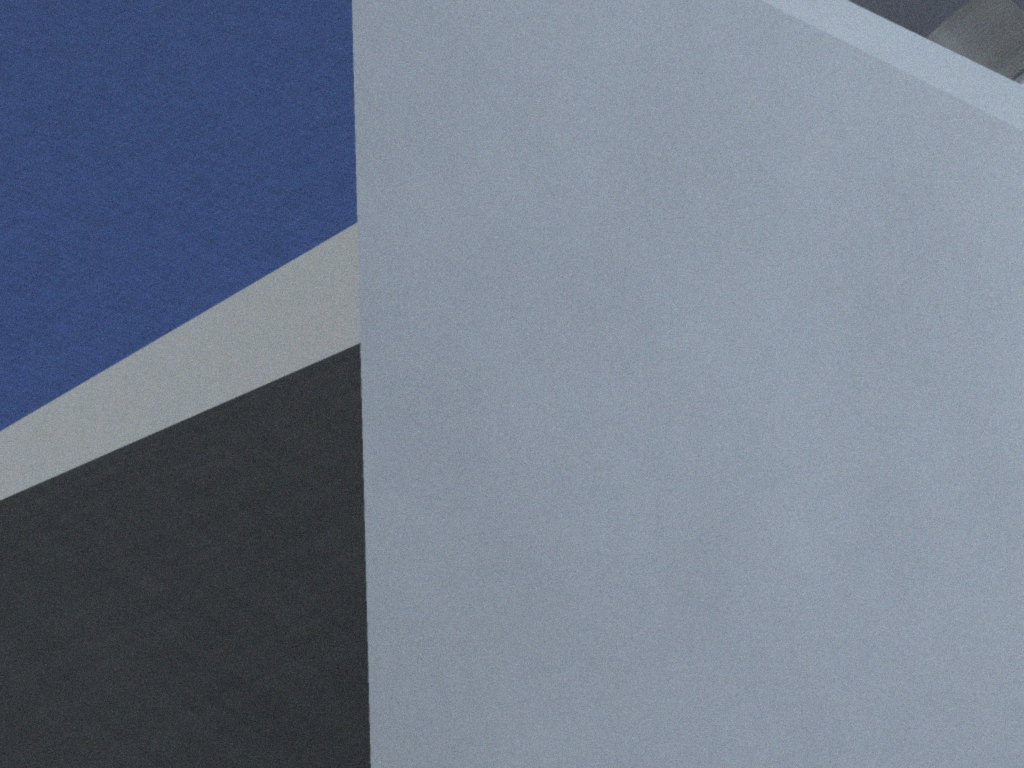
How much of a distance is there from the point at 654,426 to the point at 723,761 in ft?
0.17

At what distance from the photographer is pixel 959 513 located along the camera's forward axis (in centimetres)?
38.7

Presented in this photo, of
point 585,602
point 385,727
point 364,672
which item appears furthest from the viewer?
point 364,672

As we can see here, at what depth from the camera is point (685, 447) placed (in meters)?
0.43

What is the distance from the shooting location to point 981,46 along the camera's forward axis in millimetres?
443

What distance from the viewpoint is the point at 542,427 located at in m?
0.46

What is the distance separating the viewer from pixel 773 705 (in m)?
0.43

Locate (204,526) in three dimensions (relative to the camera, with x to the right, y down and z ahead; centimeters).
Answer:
(-6.9, 3.2, 68.8)

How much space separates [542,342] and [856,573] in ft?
0.23

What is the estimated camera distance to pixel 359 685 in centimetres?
63.6

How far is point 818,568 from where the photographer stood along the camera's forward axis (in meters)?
0.42

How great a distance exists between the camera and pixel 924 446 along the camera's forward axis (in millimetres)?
389

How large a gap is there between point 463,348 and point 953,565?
4.37 inches

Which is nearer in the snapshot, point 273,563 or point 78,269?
point 273,563

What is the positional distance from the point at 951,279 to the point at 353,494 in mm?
340

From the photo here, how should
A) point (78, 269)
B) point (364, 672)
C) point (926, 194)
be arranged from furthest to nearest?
point (78, 269) → point (364, 672) → point (926, 194)

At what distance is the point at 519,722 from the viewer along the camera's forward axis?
498 millimetres

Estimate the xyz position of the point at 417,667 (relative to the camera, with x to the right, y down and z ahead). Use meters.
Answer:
(-0.016, 0.048, 0.521)

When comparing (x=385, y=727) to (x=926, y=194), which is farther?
(x=385, y=727)

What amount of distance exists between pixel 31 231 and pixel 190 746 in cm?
217.8

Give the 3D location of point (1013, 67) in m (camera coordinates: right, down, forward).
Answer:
(0.072, -0.046, 0.442)

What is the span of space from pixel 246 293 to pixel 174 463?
0.08 meters

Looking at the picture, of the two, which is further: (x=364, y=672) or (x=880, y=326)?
(x=364, y=672)
